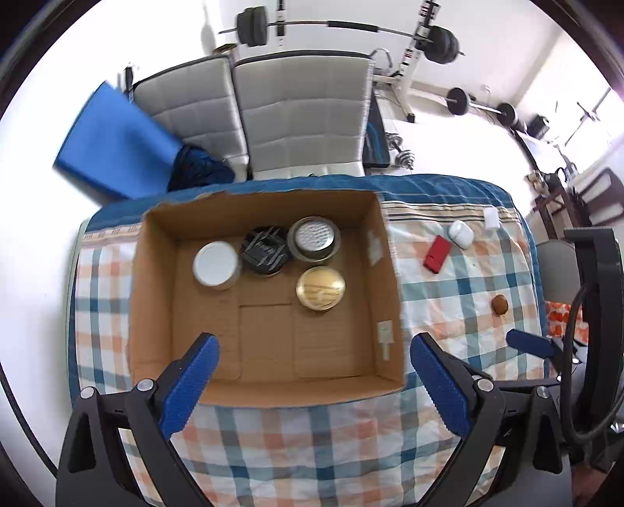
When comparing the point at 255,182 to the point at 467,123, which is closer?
the point at 255,182

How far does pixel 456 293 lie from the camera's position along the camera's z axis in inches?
14.55

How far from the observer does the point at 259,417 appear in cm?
30.1

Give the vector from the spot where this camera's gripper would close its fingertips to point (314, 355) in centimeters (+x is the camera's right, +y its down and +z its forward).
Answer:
(0.1, 9.7, 20.3)

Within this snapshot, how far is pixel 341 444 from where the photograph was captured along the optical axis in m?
0.292

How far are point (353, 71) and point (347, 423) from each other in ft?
2.599

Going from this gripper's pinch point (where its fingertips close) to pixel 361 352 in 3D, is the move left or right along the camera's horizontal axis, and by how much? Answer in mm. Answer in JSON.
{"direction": "right", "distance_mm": 72}

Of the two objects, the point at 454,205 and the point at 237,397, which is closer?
the point at 237,397

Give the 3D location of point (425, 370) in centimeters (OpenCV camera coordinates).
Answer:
(5.1, 4.8, 9.4)

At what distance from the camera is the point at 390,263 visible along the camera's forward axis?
0.910ft

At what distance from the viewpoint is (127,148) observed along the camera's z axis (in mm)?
487

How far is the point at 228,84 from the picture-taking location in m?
0.538

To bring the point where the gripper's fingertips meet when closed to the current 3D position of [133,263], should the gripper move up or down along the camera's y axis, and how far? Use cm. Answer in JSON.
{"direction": "up", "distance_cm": 3.8}

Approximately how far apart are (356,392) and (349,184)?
0.340 metres

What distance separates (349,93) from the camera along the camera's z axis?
55.5cm

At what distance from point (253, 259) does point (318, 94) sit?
0.533m

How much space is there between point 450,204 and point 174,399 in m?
0.495

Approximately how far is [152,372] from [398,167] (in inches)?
58.16

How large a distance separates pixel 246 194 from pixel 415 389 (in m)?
0.380

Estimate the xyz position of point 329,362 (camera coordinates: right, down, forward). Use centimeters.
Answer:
(2.3, 14.2, 33.1)

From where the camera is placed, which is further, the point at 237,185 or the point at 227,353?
the point at 237,185

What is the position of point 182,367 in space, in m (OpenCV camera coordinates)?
(-0.054, 0.042, 0.082)

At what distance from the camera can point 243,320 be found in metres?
0.345

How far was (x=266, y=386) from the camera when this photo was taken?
295 millimetres

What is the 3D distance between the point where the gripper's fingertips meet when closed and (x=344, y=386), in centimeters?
18.8

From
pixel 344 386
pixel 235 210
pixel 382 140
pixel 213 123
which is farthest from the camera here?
pixel 382 140

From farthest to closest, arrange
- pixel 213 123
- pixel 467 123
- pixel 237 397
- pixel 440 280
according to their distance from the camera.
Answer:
pixel 467 123
pixel 213 123
pixel 440 280
pixel 237 397
